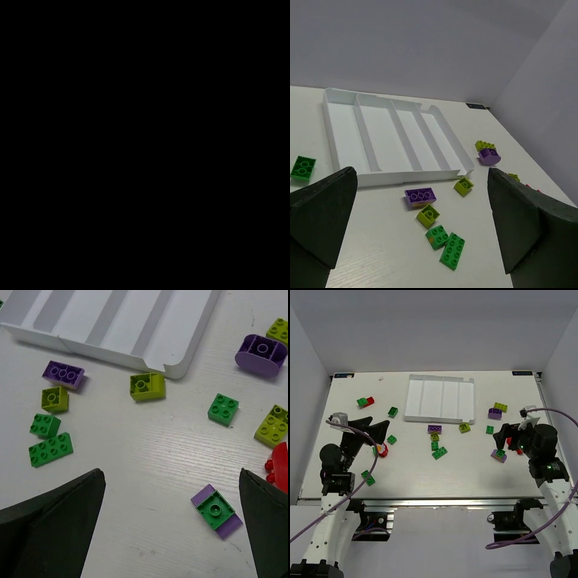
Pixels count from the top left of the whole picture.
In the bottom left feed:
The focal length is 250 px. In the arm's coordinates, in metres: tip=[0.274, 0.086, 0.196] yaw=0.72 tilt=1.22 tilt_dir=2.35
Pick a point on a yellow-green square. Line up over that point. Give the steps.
Yellow-green square: at (276, 424)
Going straight down, the gripper lands at: (197, 504)
Gap right in the image ≈ 0.101 m
Gap up in the image ≈ 0.098 m
Image right, in the arm's axes = (cos(yaw), sin(yaw)) = (cos(0.72), sin(0.72)) = (0.752, 0.659)
Image up, in the arm's axes = (-sin(yaw), cos(yaw)) = (-0.659, 0.752)
Move = gap right × image right + gap up × image up = 0.101 × (0.752, 0.659) + 0.098 × (-0.659, 0.752) = (0.011, 0.140) m
New position = tip + move = (0.274, 0.086) + (0.011, 0.140) = (0.285, 0.226) m
Distance to move = √(0.011² + 0.140²) = 0.140 m
Lined up before the move (within 0.02 m)? 0.140 ≥ 0.02, so no
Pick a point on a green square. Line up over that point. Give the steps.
Green square: at (223, 409)
Going straight down, the gripper lands at: (197, 504)
Gap right in the image ≈ 0.036 m
Gap up in the image ≈ 0.123 m
Image right, in the arm's axes = (cos(yaw), sin(yaw)) = (cos(0.72), sin(0.72)) = (0.752, 0.659)
Image up, in the arm's axes = (-sin(yaw), cos(yaw)) = (-0.659, 0.752)
Move = gap right × image right + gap up × image up = 0.036 × (0.752, 0.659) + 0.123 × (-0.659, 0.752) = (-0.054, 0.116) m
New position = tip + move = (0.274, 0.086) + (-0.054, 0.116) = (0.220, 0.202) m
Distance to move = √((-0.054)² + 0.116²) = 0.128 m
Lined up before the move (within 0.02 m)? 0.128 ≥ 0.02, so no
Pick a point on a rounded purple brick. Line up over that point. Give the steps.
Rounded purple brick: at (262, 354)
Going straight down, the gripper lands at: (197, 504)
Gap right in the image ≈ 0.088 m
Gap up in the image ≈ 0.189 m
Image right, in the arm's axes = (cos(yaw), sin(yaw)) = (cos(0.72), sin(0.72)) = (0.752, 0.659)
Image up, in the arm's axes = (-sin(yaw), cos(yaw)) = (-0.659, 0.752)
Move = gap right × image right + gap up × image up = 0.088 × (0.752, 0.659) + 0.189 × (-0.659, 0.752) = (-0.058, 0.200) m
New position = tip + move = (0.274, 0.086) + (-0.058, 0.200) = (0.216, 0.286) m
Distance to move = √((-0.058)² + 0.200²) = 0.208 m
Lined up before the move (within 0.02 m)? 0.208 ≥ 0.02, so no
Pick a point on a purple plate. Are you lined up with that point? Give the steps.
Purple plate: at (229, 526)
Going straight down, the gripper lands at: (197, 504)
Gap right in the image ≈ 0.036 m
Gap up in the image ≈ -0.025 m
Image right, in the arm's axes = (cos(yaw), sin(yaw)) = (cos(0.72), sin(0.72)) = (0.752, 0.659)
Image up, in the arm's axes = (-sin(yaw), cos(yaw)) = (-0.659, 0.752)
Move = gap right × image right + gap up × image up = 0.036 × (0.752, 0.659) + (-0.025) × (-0.659, 0.752) = (0.044, 0.005) m
New position = tip + move = (0.274, 0.086) + (0.044, 0.005) = (0.318, 0.091) m
Distance to move = √(0.044² + 0.005²) = 0.044 m
Lined up (within 0.02 m)? 0.044 ≥ 0.02, so no
